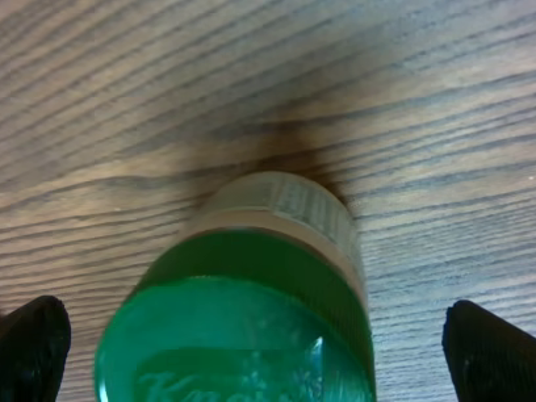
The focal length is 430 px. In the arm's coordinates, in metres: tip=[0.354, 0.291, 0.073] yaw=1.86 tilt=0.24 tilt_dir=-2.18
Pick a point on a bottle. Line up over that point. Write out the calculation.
Bottle: at (238, 329)
Where the gripper would land: (258, 320)
Offset right in the picture: about -0.002 m
Offset up in the picture: about 0.003 m
Picture right, in the arm's axes = (cos(yaw), sin(yaw)) = (cos(1.86), sin(1.86)) = (-0.285, 0.958)
Picture up, in the arm's axes = (-sin(yaw), cos(yaw)) = (-0.958, -0.285)
Move = offset right * picture right + offset up * picture up = -0.002 * (-0.285, 0.958) + 0.003 * (-0.958, -0.285) = (-0.002, -0.003) m
Target = tip + move = (0.354, 0.291) + (-0.002, -0.003) = (0.352, 0.288) m
Length of the move = sqrt((-0.002)^2 + (-0.003)^2) = 0.004 m
Lined up before moving (within 0.02 m)? 0.004 < 0.02, so yes
